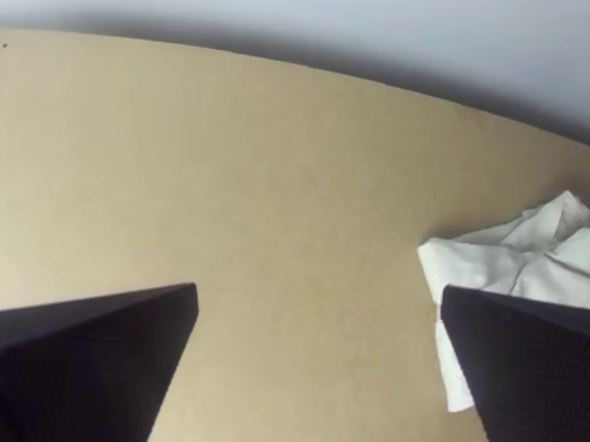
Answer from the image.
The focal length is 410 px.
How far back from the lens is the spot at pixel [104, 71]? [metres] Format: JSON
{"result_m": 0.385}

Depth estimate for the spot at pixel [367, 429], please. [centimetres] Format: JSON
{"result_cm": 32.5}

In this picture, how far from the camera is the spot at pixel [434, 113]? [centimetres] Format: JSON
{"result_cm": 47.5}

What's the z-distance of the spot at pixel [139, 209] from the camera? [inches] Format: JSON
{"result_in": 13.7}

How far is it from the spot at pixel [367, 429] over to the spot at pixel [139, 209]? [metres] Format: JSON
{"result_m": 0.277}

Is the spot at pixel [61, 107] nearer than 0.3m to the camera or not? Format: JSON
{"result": false}

